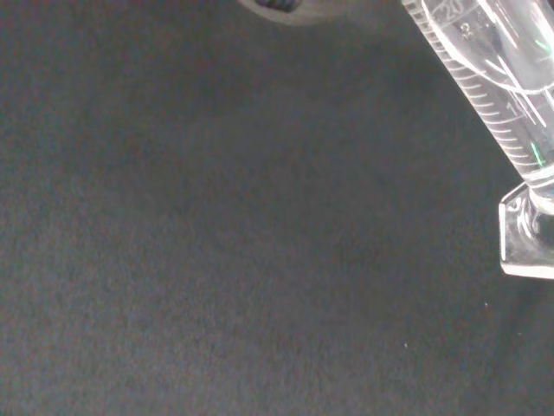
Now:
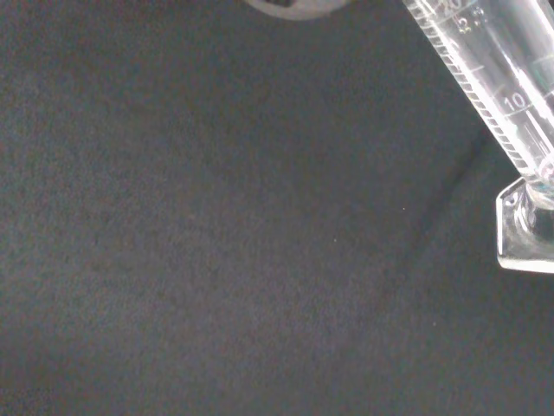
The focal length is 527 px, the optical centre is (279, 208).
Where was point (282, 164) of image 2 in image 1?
[335, 257]
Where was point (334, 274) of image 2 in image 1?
[409, 390]
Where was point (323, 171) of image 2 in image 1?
[383, 263]
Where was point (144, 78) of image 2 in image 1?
[188, 174]
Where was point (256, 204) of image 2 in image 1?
[309, 305]
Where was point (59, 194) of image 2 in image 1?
[97, 300]
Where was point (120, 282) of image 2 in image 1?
[158, 402]
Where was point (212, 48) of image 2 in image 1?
[255, 140]
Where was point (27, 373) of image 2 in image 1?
out of view
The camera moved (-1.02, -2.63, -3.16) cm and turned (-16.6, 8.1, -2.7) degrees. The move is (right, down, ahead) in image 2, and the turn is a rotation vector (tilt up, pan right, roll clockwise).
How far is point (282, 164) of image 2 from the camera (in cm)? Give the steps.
Match in image 1: (335, 257)
Lens distortion: small
Corrected for the turn = (335, 257) rotated by (16.6, -8.1, 2.7) degrees = (261, 104)
Parallax in y = 104 - 164 = -60 px
Pixels from centre = 104 - 208 = -104 px
Depth = (focal length × move down - pixels from centre × move ahead) / parallax = (527 × (-2.63) - (-104) × (-3.16)) / (-60) = (-1386.01 - 328.64) / (-60) = -1714.65 / (-60) = 28.6 cm
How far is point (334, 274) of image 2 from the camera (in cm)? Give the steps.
Match in image 1: (409, 390)
Lens distortion: small
Corrected for the turn = (409, 390) rotated by (16.6, -8.1, 2.7) degrees = (322, 232)
Parallax in y = 232 - 274 = -42 px
Pixels from centre = 232 - 208 = 24 px
Depth = (focal length × move down - pixels from centre × move ahead) / parallax = (527 × (-2.63) - 24 × (-3.16)) / (-42) = (-1386.01 - (-75.84)) / (-42) = -1310.17 / (-42) = 31.2 cm
